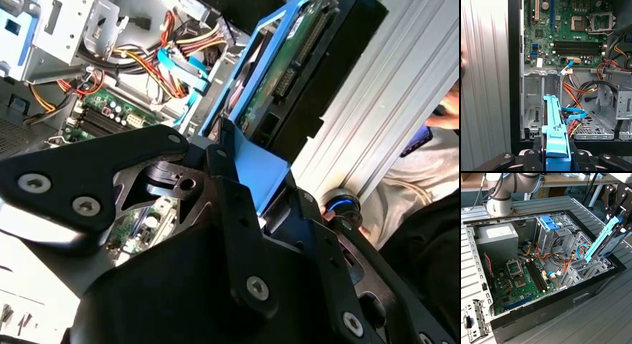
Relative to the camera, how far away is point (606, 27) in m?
0.395

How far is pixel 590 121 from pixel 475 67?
377mm

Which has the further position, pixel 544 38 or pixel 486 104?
pixel 486 104

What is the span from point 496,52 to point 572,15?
0.813 feet

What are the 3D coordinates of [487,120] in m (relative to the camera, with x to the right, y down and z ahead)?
(-0.192, 0.116, 0.454)

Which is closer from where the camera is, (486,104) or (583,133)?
(583,133)

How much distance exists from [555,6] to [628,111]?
32.6 centimetres

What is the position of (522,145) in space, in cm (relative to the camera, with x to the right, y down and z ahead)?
(-4.9, 12.2, 28.2)

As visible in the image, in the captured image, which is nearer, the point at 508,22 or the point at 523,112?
the point at 508,22

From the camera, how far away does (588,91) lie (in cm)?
39.4

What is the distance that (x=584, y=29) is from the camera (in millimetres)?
405

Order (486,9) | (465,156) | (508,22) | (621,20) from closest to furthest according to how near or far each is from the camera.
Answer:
(508,22)
(621,20)
(486,9)
(465,156)

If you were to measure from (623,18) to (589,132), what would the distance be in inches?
11.31

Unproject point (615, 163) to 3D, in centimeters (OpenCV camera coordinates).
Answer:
(4.7, 5.4, 9.5)

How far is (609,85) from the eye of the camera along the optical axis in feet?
1.180

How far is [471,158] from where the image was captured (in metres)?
0.471

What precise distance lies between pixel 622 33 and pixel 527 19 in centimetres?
26.8

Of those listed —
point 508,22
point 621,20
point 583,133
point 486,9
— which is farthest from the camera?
point 486,9

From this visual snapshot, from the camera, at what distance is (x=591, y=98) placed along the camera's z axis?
17.76 inches

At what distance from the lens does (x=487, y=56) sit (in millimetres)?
424

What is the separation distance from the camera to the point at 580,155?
4.10 inches

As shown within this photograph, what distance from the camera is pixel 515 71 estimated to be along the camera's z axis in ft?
0.853

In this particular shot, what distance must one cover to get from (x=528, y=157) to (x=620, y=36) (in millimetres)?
422
